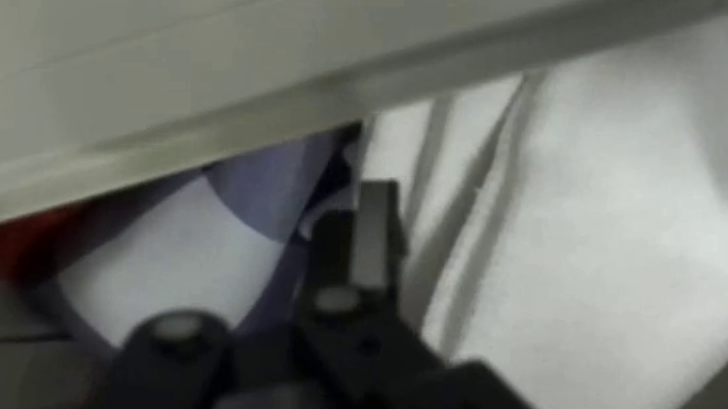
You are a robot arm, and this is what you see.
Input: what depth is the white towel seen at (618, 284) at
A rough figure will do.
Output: The distance from the camera to the white towel seen at (618, 284) comes out to 19 centimeters.
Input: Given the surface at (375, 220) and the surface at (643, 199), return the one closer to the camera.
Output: Between the surface at (375, 220) and the surface at (643, 199), the lens is nearest to the surface at (375, 220).
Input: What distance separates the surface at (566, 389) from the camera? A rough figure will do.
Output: Looking through the camera, the surface at (566, 389) is about 20 centimeters away.
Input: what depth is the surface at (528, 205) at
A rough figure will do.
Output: Looking through the camera, the surface at (528, 205) is about 18 centimeters away.
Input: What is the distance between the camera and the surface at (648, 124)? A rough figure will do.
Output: In this image, the depth of the surface at (648, 124) is roughly 17 centimeters.
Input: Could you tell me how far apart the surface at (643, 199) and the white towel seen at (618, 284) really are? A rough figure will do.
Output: The straight-line distance between the surface at (643, 199) and the white towel seen at (618, 284) is 2 centimeters.
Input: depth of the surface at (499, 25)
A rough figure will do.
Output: Judging by eye, the surface at (499, 25) is 14 centimeters from the camera.
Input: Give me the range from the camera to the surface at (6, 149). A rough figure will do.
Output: The distance from the camera to the surface at (6, 149) is 15 centimeters.
